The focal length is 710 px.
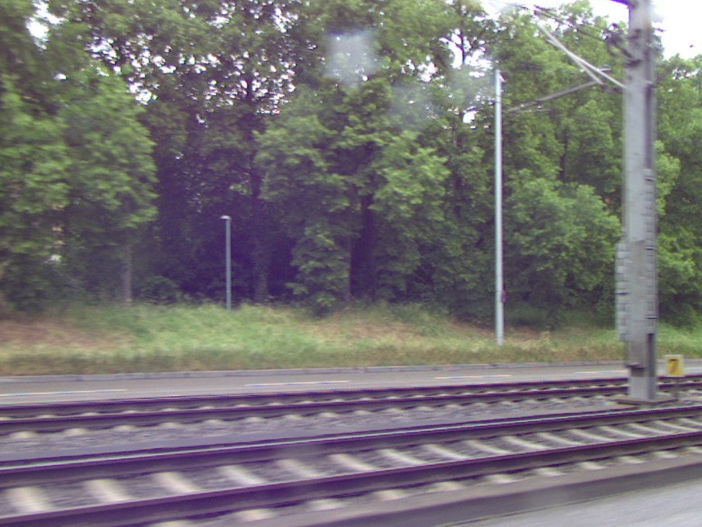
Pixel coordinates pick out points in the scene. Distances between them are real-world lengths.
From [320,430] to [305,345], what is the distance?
13.7m

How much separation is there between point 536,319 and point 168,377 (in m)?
21.9

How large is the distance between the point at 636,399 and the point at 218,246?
24323 millimetres

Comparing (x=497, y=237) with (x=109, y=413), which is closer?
(x=109, y=413)

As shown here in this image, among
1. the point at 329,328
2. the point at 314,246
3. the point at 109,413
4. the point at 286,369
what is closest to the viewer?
the point at 109,413

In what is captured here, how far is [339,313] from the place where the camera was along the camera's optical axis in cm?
2698

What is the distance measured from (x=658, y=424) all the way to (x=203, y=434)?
6.37m

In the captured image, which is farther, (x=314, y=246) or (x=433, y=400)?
(x=314, y=246)

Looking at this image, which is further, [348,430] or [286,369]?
[286,369]

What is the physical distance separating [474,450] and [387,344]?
53.3ft

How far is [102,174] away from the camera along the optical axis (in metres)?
19.7

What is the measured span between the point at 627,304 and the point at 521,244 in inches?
600

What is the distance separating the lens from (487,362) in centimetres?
2584

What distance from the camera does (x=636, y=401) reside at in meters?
13.1

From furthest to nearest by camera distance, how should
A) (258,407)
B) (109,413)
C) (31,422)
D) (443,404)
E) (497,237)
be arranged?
(497,237) → (443,404) → (258,407) → (109,413) → (31,422)

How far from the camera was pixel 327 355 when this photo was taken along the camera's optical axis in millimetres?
22403

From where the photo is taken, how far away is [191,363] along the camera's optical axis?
1946 centimetres

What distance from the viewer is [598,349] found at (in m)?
30.6

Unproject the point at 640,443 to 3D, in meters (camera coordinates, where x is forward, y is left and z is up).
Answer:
(8.36, -3.17, -1.94)

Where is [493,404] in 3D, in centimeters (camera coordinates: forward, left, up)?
(1229, -235, -228)

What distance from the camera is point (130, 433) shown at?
8171 millimetres

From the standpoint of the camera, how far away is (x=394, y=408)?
440 inches

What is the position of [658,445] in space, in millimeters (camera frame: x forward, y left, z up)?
(8258, -3314, -1926)
